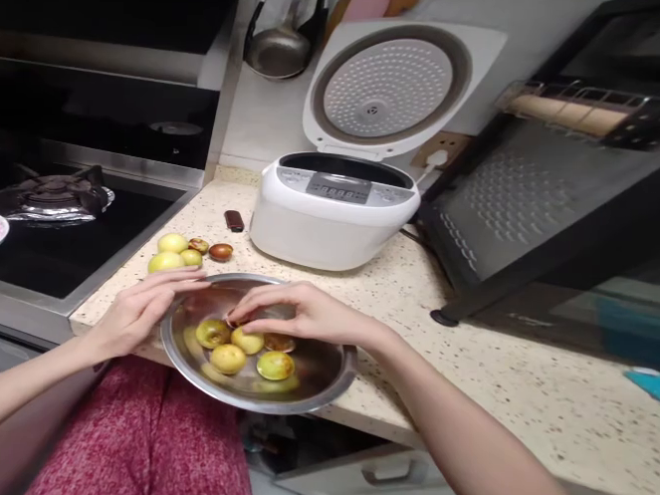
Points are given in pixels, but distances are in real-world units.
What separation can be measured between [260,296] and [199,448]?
1.097 ft

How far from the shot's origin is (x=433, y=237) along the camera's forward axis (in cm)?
73.4

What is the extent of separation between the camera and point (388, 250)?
696mm

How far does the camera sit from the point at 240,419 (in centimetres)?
76.0

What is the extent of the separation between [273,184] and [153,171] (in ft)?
1.696

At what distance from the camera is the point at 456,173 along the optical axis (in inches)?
30.10

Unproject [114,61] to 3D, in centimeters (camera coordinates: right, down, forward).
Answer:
(-43.5, -54.0, 55.4)

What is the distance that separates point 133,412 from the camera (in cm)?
38.8

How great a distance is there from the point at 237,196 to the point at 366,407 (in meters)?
0.560

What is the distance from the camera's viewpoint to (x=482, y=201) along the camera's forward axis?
0.643 meters

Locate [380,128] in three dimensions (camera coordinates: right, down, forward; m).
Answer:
(0.078, -0.280, 0.643)

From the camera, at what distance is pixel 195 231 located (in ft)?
1.730

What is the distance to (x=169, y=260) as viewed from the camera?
0.384m

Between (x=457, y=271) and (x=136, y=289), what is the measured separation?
486 millimetres

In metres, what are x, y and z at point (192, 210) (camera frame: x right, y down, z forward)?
(-0.263, -0.102, 0.589)

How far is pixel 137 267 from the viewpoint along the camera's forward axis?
0.396 metres
